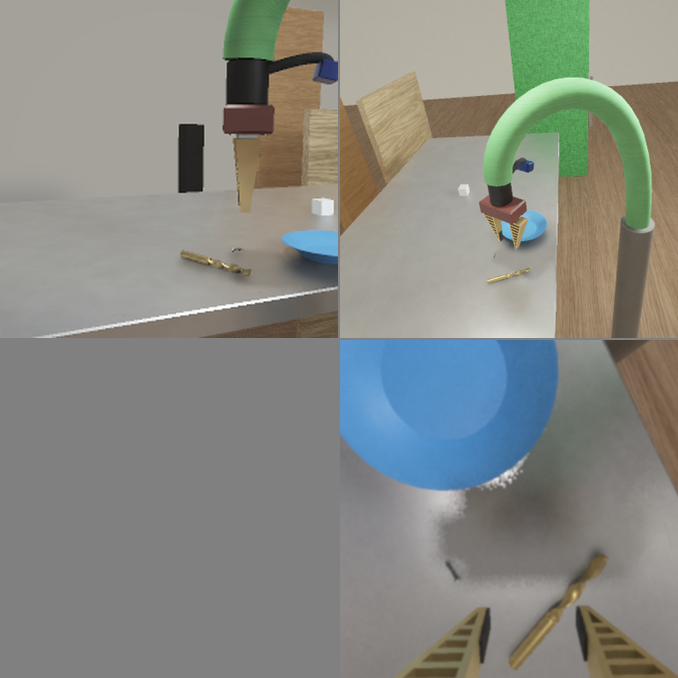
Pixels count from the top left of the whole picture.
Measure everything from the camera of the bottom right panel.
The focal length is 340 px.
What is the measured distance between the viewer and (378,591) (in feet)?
0.861

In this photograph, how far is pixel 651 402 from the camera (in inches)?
38.06

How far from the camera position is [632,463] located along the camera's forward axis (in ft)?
0.759

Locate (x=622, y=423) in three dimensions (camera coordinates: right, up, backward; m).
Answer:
(0.077, 0.057, -0.226)

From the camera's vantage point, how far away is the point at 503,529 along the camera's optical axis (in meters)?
0.247

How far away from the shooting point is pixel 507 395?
0.220 m

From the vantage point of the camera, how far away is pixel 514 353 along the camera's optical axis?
21.2cm

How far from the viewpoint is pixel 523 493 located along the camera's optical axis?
9.45 inches

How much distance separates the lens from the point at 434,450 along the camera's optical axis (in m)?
0.228

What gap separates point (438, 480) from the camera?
223 mm
